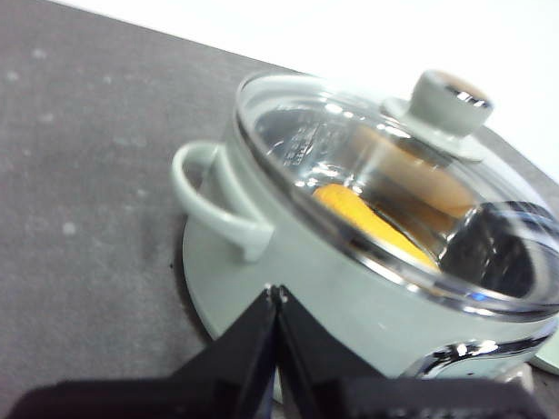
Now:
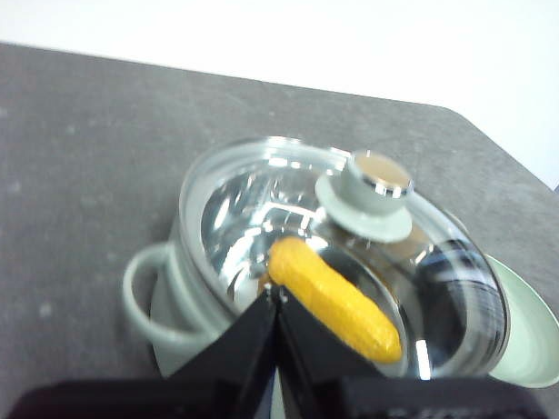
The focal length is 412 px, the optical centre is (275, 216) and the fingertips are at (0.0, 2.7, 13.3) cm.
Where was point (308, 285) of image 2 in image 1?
[352, 222]
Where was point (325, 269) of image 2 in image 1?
[370, 213]
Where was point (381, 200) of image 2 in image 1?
[461, 108]
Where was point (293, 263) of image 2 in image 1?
[337, 204]
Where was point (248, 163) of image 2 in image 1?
[305, 101]
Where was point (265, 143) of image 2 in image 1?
[321, 83]
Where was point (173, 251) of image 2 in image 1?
[224, 150]
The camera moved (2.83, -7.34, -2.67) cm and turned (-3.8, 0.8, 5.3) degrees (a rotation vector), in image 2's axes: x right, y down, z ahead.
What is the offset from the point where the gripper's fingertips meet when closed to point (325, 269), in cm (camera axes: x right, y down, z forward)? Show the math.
Match in image 1: (370, 213)
Lens distortion: small
With the camera's turn undone = (370, 213) rotated by (3.8, -0.8, -5.3) degrees = (362, 177)
Disparity in y = 177 - 269 = -92 px
Pixels from centre = 177 - 216 = -39 px
Depth = (focal length · move down - pixels from centre · move ahead) / disparity = (412 · (-7.34) - (-39) · (-2.67)) / (-92) = (-3024.08 - 104.13) / (-92) = -3128.21 / (-92) = 34.0 cm
Right of the camera = (x - centre x) · depth / focal length = (325 - 275) · 34.0 / 412 = 4.1 cm
Down from the camera = (y - centre y) · depth / focal length = (269 - 216) · 34.0 / 412 = 4.4 cm
From the fingertips = (right, down, depth) - fingertips = (4.1, 4.4, 34.0) - (0.0, 2.7, 13.3) = (4.1, 1.7, 20.7) cm
If I closed now, would that point be between the fingertips? no
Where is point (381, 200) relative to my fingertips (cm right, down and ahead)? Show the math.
Match in image 1: (461, 108)
Lens distortion: small
With the camera's turn undone = (461, 108) rotated by (3.8, -0.8, -5.3) degrees = (446, 62)
Disparity in y = 62 - 200 = -138 px
Pixels from centre = 62 - 216 = -154 px
Depth = (focal length · move down - pixels from centre · move ahead) / disparity = (412 · (-7.34) - (-154) · (-2.67)) / (-138) = (-3024.08 - 411.18) / (-138) = -3435.26 / (-138) = 24.9 cm
Right of the camera = (x - centre x) · depth / focal length = (381 - 275) · 24.9 / 412 = 6.4 cm
Down from the camera = (y - centre y) · depth / focal length = (200 - 216) · 24.9 / 412 = -1.0 cm
From the fingertips = (right, down, depth) - fingertips = (6.4, -1.0, 24.9) - (0.0, 2.7, 13.3) = (6.4, -3.7, 11.6) cm
If I closed now, would that point be between the fingertips? no
